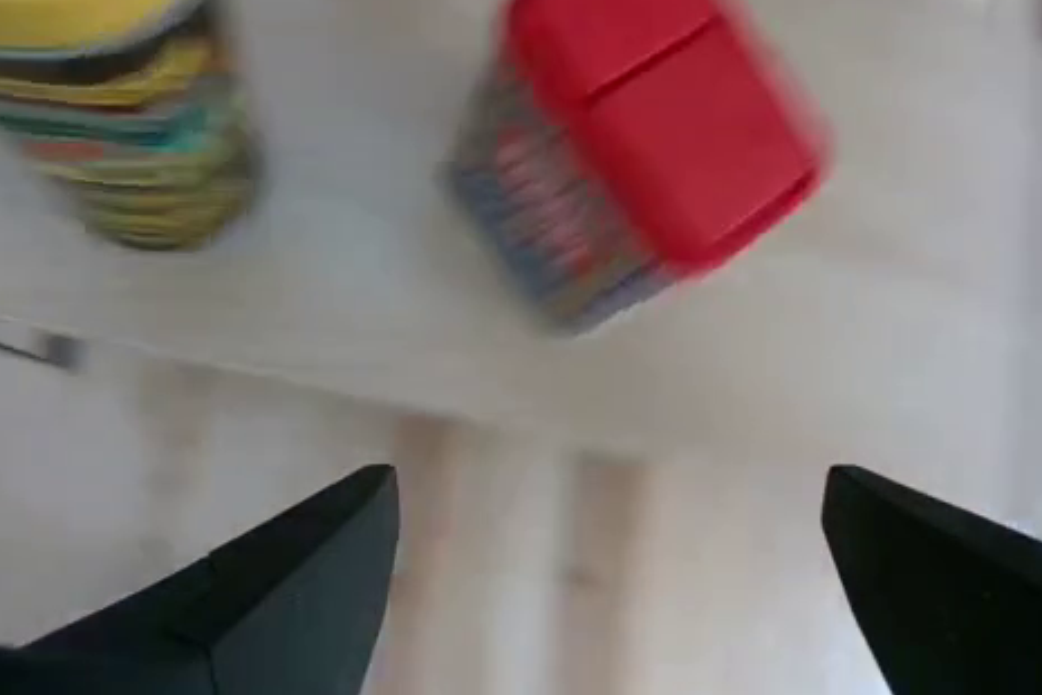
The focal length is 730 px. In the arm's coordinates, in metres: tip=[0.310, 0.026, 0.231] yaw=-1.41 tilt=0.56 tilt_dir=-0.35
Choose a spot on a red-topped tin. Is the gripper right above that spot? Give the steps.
Red-topped tin: at (635, 137)
Spot straight below the gripper: (421, 472)
Error right in the image ≈ 0.010 m
Error up in the image ≈ 0.063 m
Image right, in the arm's axes = (cos(yaw), sin(yaw)) = (cos(-1.41), sin(-1.41)) = (0.160, -0.987)
Image up, in the arm's axes = (-sin(yaw), cos(yaw)) = (0.987, 0.160)
Move = error right × image right + error up × image up = 0.010 × (0.160, -0.987) + 0.063 × (0.987, 0.160) = (0.064, 0.000) m
Target = tip + move = (0.310, 0.026) + (0.064, 0.000) = (0.374, 0.026) m
Distance to move = √(0.064² + 0.000²) = 0.064 m
Lined up (within 0.02 m)? 0.064 ≥ 0.02, so no
